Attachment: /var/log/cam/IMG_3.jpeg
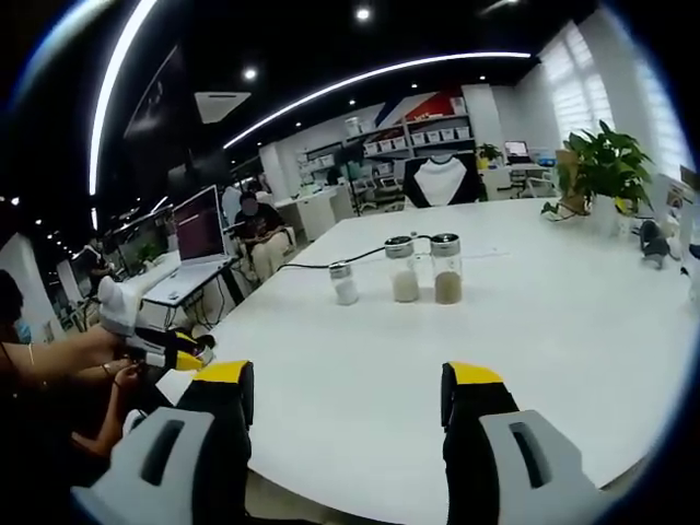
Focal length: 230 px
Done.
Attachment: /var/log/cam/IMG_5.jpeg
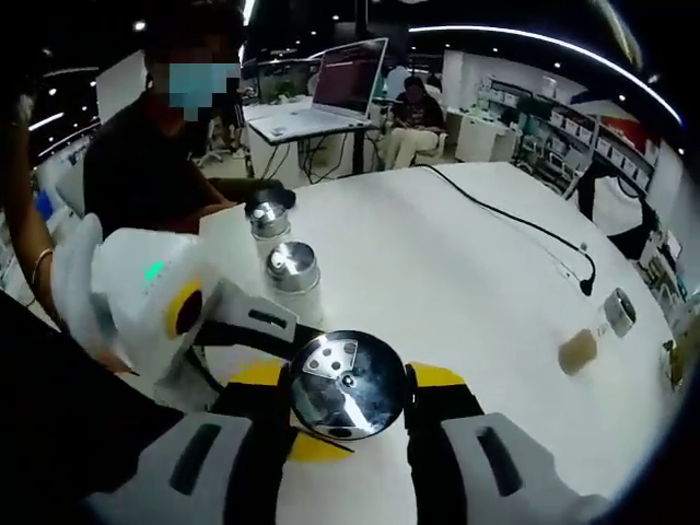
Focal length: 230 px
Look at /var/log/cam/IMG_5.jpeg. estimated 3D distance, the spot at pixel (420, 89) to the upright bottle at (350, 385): 236.4 centimetres
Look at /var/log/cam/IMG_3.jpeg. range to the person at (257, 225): 230.4 centimetres
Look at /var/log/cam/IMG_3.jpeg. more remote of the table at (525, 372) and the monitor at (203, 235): the monitor
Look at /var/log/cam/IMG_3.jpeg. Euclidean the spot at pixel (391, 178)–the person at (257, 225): 314.1 centimetres
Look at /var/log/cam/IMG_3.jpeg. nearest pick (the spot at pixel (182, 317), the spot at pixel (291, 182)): the spot at pixel (182, 317)
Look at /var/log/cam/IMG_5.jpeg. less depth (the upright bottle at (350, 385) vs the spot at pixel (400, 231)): the upright bottle at (350, 385)
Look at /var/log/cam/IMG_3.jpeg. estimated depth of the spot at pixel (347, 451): 19.8 centimetres
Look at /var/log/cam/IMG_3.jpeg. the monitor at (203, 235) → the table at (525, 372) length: 90.3 centimetres
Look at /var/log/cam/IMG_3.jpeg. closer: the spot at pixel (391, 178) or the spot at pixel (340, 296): the spot at pixel (340, 296)
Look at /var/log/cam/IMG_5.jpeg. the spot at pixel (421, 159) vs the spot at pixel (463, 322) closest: the spot at pixel (463, 322)
